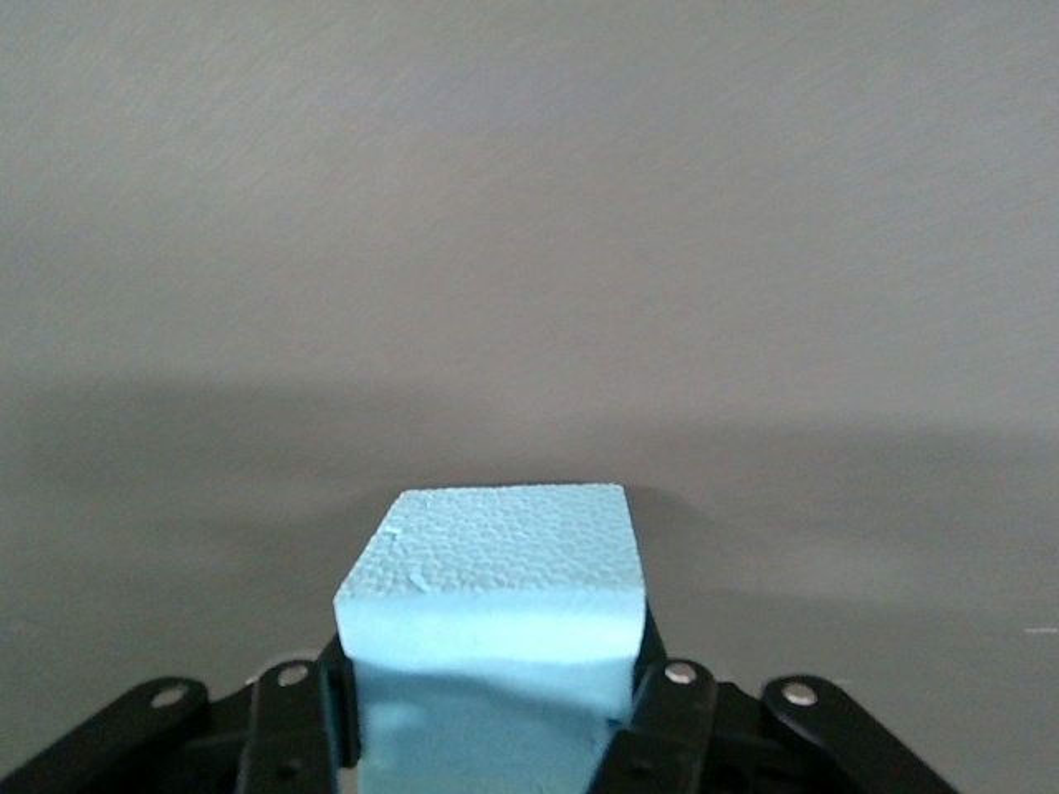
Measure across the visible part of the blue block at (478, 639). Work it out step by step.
Real span ≈ 5.8 cm
Endpoints: (341, 639), (639, 639)
Span in pixels = 639 - 341 = 298 px
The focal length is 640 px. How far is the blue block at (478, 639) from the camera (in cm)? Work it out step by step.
Distance = focal length * real span / span in pixels = 640 * 5.8 / 298 = 12.5 cm
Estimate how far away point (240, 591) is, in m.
0.195
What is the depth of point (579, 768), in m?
0.127
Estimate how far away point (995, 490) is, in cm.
18.2
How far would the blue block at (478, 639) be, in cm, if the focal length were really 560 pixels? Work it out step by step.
Distance = focal length * real span / span in pixels = 560 * 5.8 / 298 = 10.9 cm
